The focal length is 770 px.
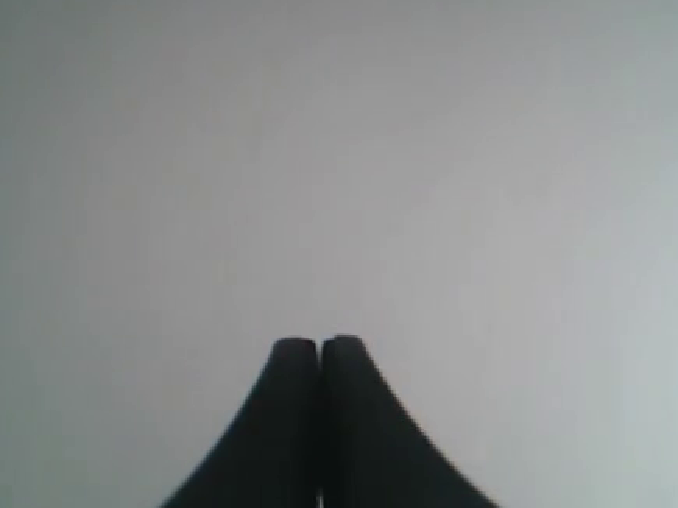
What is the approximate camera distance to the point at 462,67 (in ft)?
2.622

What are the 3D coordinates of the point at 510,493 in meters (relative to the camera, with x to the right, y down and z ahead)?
(0.161, 0.224, 0.761)

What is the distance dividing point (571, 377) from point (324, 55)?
40.7 centimetres

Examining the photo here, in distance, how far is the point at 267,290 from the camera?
0.772 m

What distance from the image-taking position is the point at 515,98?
0.798 meters

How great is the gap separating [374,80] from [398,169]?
0.321 feet

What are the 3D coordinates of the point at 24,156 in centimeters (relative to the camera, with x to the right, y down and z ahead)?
(-32.6, -10.1, 78.1)

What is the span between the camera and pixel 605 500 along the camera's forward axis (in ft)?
2.516

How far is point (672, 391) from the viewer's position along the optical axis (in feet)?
2.560

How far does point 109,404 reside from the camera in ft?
2.483

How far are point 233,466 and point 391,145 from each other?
2.366 feet

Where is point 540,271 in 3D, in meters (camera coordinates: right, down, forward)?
(0.200, 0.017, 0.783)

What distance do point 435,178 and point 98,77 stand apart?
0.368m

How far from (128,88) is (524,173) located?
421 millimetres

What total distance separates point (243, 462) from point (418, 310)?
0.697 meters

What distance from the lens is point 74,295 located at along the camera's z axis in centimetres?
76.9

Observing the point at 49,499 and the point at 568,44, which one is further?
the point at 568,44

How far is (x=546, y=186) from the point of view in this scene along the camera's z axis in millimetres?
790

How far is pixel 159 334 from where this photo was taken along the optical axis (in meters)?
0.766
